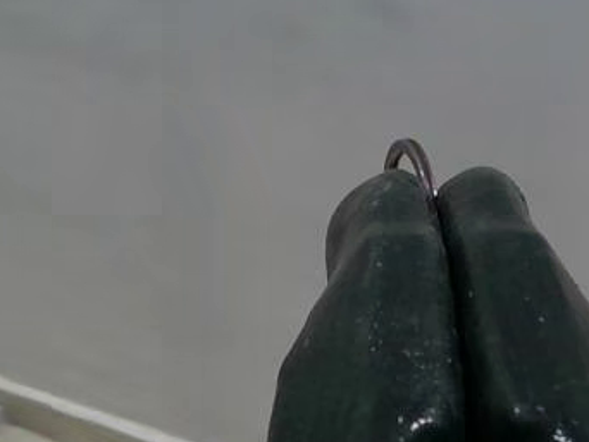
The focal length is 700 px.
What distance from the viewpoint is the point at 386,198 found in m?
0.084

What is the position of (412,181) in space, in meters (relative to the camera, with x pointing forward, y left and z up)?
(0.093, -0.016, 0.005)

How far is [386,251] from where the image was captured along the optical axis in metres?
0.070

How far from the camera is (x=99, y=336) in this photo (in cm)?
88.2

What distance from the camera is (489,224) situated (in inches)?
2.94

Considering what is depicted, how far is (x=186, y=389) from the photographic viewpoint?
2.836 feet

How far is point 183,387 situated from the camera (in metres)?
0.866

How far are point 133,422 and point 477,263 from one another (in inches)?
36.86

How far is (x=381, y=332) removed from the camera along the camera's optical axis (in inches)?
2.40

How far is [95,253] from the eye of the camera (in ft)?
2.717

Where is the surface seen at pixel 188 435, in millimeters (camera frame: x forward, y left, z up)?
(908, 129, -267)

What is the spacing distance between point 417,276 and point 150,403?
0.888 metres

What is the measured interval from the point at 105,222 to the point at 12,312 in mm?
213

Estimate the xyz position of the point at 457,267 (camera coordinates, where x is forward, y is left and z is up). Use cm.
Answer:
(7.1, -1.7, -0.5)

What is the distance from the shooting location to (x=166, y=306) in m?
0.819
